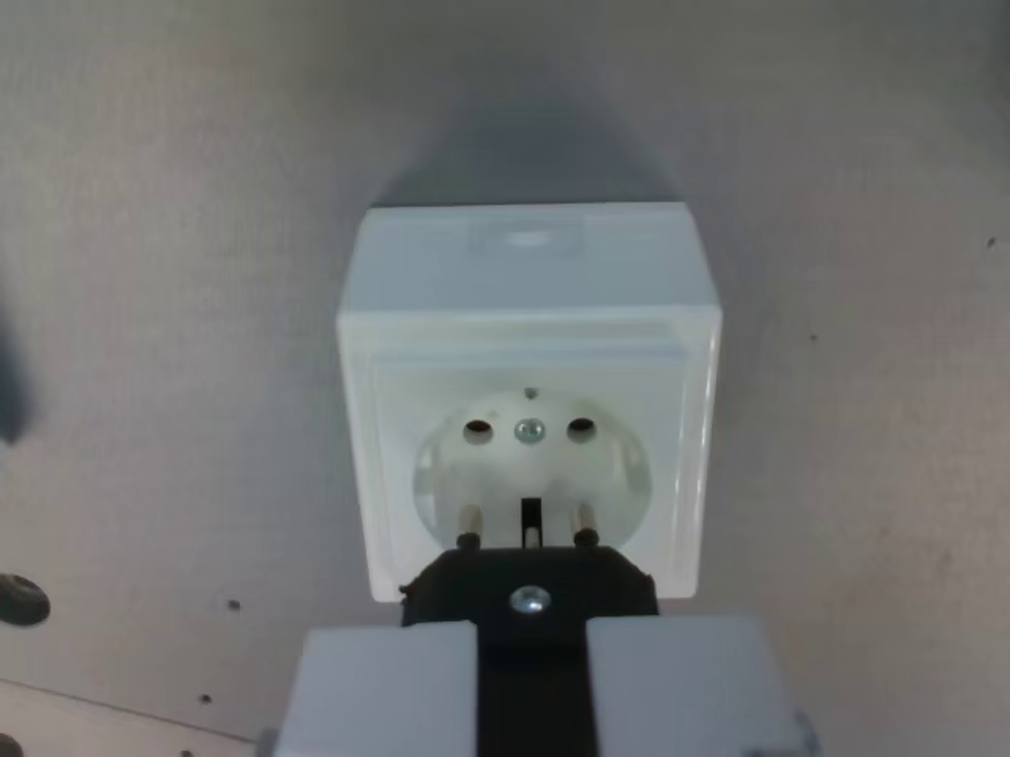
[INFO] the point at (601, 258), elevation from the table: 2.6 cm
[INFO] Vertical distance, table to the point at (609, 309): 4.4 cm
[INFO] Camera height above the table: 17.8 cm
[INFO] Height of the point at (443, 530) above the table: 4.7 cm
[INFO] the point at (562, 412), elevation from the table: 3.4 cm
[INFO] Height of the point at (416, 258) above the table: 2.5 cm
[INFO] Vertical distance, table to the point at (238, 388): 0.0 cm
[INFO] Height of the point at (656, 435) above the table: 4.9 cm
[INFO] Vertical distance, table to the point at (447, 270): 3.1 cm
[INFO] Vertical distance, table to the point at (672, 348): 4.7 cm
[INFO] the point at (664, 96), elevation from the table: 0.0 cm
